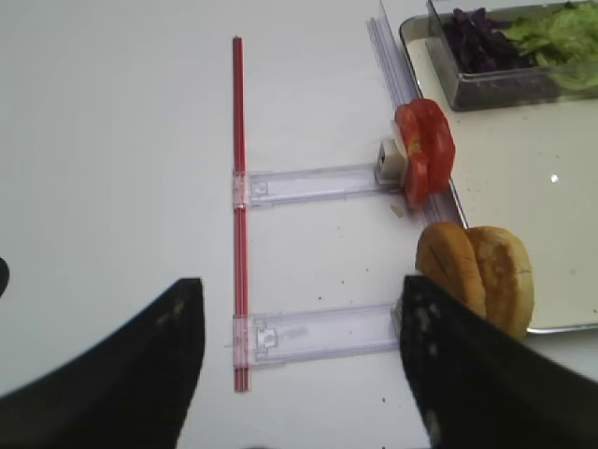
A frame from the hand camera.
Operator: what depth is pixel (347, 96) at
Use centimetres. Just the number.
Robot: 48.4
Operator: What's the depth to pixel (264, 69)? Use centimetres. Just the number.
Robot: 51.3
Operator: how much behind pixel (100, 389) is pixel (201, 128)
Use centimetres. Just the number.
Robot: 39.9
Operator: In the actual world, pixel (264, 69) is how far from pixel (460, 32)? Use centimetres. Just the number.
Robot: 21.3
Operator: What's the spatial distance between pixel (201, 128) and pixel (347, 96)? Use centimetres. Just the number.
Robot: 15.6
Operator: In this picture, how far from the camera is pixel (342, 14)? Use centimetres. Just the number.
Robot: 56.2
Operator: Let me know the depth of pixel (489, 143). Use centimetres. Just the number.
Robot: 43.7
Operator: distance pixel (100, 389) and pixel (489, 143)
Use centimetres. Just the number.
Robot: 43.3
